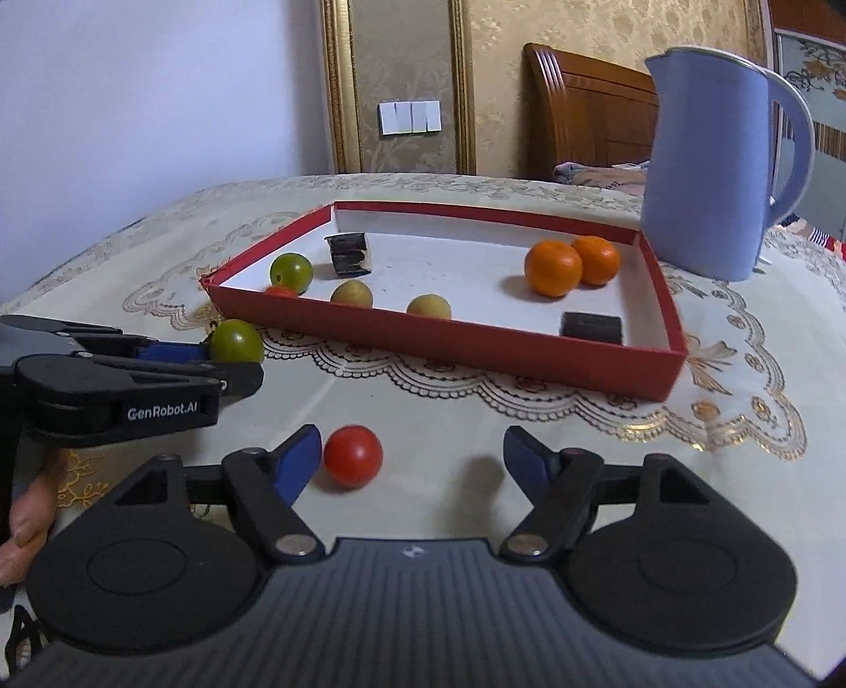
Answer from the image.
Input: For an observer way out past the blue jug and the small red tomato at (353, 450), facing the camera, which would be the foreground object, the small red tomato at (353, 450) or the blue jug?
Output: The blue jug.
Input: With only the camera's flash as light, would the small red tomato at (353, 450) receive less flash light than the blue jug?
Output: No.
Input: If the blue jug tows the yellowish fruit at (430, 304) behind it, which way is the pair heading in the image, right or left?
Output: Right.
Input: If you rotated this photo by 180 degrees, would the small red tomato at (353, 450) be the lower of the two, compared with the blue jug?
Output: No.
Input: Were the photo reflected across its vertical midline, where would the blue jug end up, right or left?
Output: Left.
Input: Suppose the gripper picks items starting from the bottom of the frame and working up. Which of the small red tomato at (353, 450) or the yellowish fruit at (430, 304) does it pick second?
Output: The yellowish fruit.
